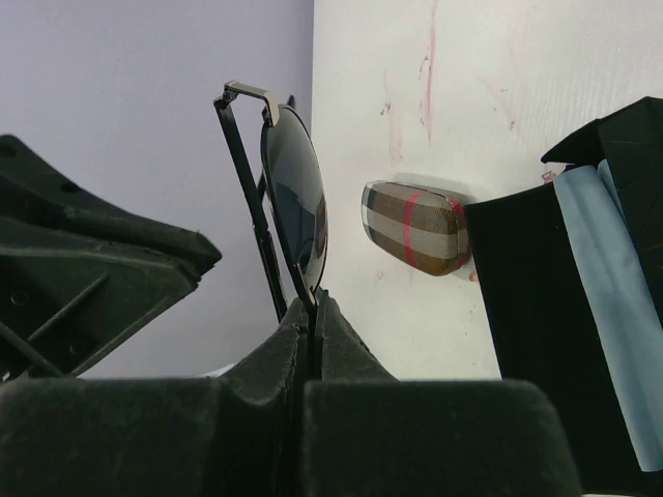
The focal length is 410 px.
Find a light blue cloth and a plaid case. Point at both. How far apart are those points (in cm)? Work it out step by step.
Light blue cloth: at (602, 245), depth ~ 18.4 cm
Plaid case: at (412, 222), depth ~ 30.7 cm
Offset in the image plane ~ 6.7 cm
Depth offset = 30.7 - 18.4 = 12.3 cm
Straight-line distance = sqrt(offset in the image plane**2 + depth offset**2) = sqrt(6.7**2 + 12.3**2) = 14.0 cm
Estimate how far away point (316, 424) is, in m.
0.03
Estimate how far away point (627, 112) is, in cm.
15.8
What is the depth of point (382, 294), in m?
0.45
